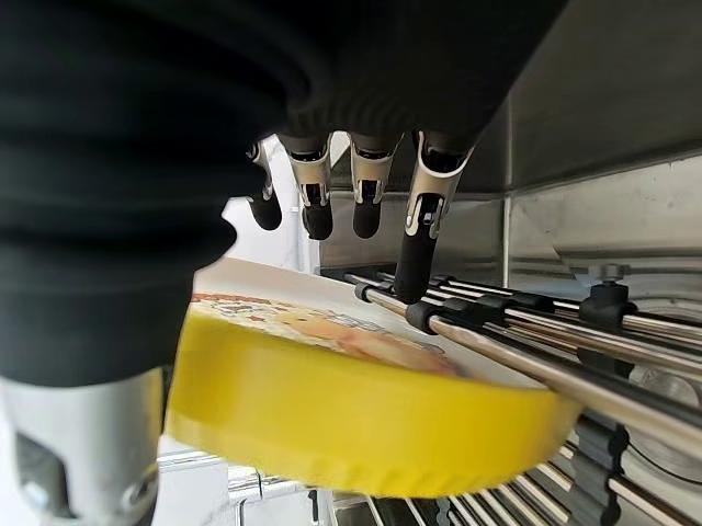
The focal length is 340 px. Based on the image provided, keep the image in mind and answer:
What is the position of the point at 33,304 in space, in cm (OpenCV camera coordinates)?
(-4.2, 0.3, 4.8)

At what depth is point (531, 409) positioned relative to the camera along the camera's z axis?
0.112m

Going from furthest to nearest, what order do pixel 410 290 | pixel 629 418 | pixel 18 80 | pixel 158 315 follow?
pixel 410 290
pixel 629 418
pixel 158 315
pixel 18 80

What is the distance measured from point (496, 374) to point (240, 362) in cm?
8.4

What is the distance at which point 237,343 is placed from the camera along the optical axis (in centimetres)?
10.2

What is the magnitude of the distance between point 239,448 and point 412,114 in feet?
0.340

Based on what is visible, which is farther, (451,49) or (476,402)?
(476,402)

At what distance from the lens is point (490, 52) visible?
0.200 feet

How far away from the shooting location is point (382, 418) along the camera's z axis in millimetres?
99

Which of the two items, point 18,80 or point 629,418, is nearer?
point 18,80

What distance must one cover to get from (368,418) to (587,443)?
144mm

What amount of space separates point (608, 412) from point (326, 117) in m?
0.121

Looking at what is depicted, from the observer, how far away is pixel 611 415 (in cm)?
10.7

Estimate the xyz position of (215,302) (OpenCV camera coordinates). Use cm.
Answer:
(-5.0, 0.9, 14.7)

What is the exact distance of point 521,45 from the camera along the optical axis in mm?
60

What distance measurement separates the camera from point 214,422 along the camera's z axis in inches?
4.15

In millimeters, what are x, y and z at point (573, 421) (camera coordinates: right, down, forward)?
(90, 52, 128)

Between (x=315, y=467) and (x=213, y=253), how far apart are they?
73 mm

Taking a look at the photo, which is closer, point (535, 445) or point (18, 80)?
point (18, 80)

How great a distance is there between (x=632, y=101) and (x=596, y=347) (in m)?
0.134

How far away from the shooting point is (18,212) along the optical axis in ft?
0.143

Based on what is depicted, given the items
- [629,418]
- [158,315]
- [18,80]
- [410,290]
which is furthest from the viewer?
[410,290]

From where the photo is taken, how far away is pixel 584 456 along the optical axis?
0.576ft
